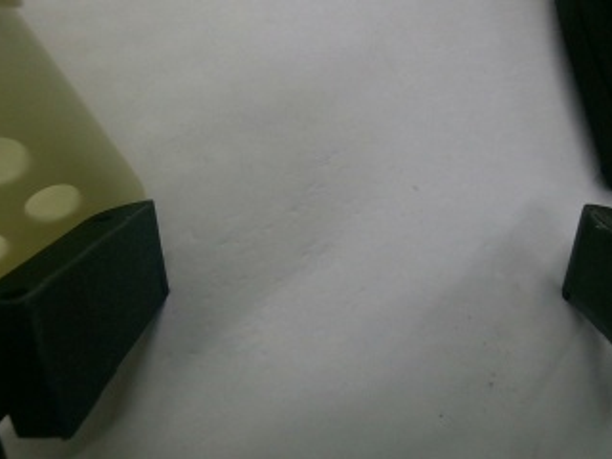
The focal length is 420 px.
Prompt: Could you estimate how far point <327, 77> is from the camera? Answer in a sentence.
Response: Its depth is about 0.12 metres.

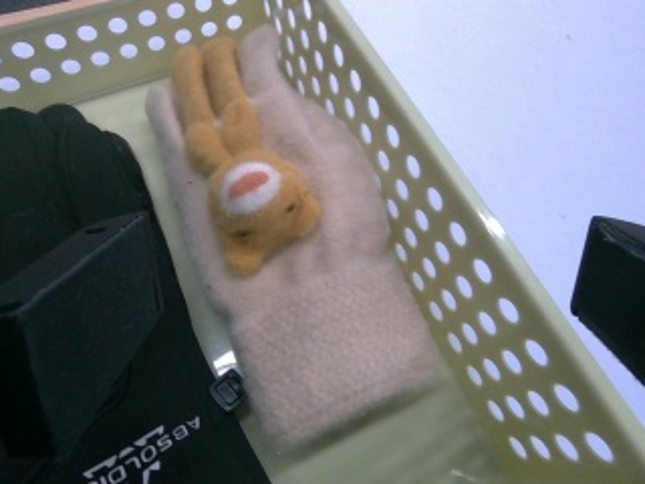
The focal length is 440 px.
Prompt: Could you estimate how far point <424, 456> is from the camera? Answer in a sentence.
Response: Its depth is about 0.18 metres.

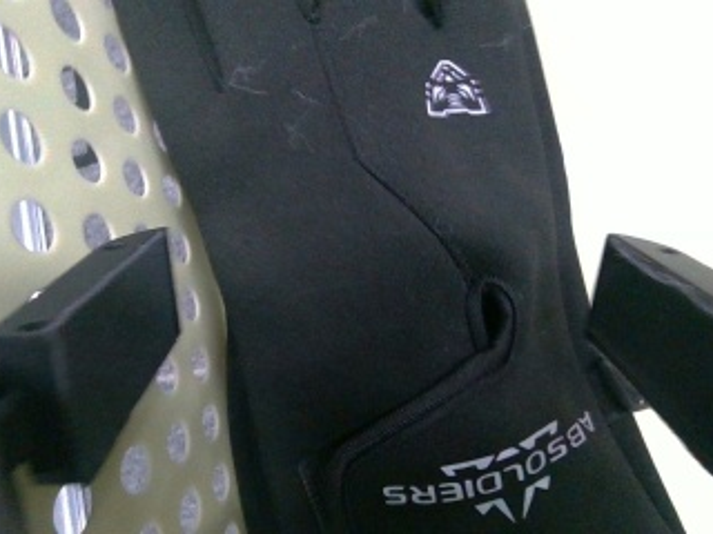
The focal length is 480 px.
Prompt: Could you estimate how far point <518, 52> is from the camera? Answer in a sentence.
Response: Its depth is about 0.11 metres.

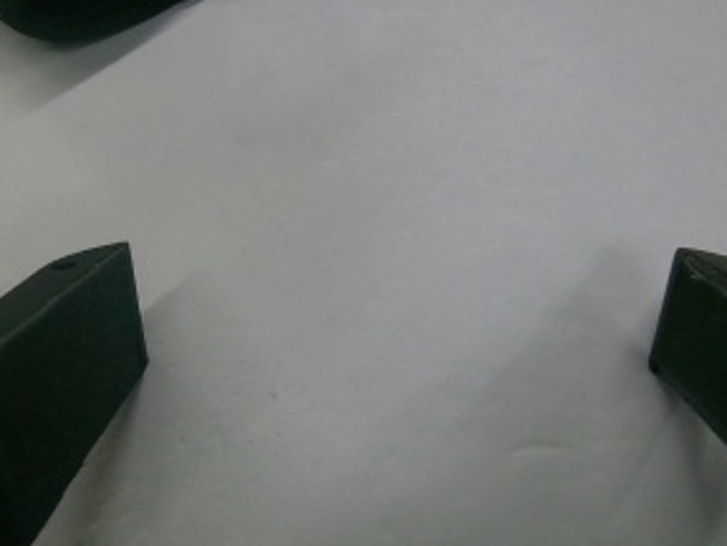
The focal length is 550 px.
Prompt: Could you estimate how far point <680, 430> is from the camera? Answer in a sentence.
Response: Its depth is about 0.09 metres.

